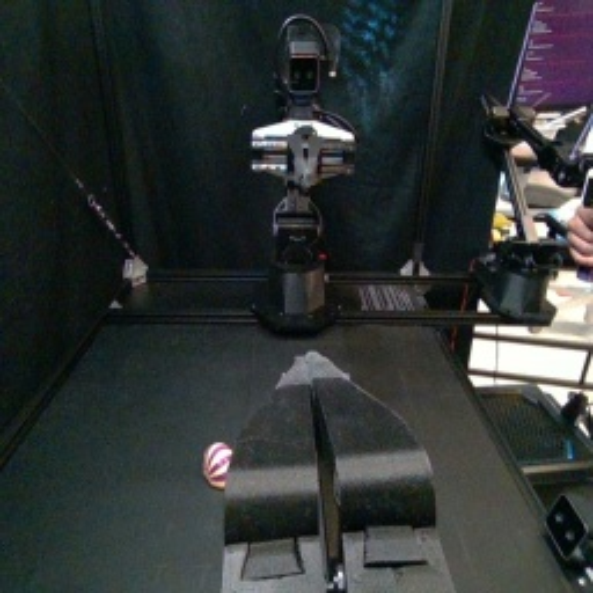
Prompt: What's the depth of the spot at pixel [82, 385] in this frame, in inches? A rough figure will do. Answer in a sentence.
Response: It's roughly 27 inches from the lens.

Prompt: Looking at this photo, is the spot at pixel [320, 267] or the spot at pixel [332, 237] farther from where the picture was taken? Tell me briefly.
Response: Looks like the spot at pixel [332, 237].

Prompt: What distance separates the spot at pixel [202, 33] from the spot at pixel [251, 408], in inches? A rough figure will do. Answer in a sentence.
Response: I'd say 28 inches.

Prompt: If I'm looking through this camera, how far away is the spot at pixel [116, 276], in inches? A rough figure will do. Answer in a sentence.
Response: Its depth is about 40 inches.

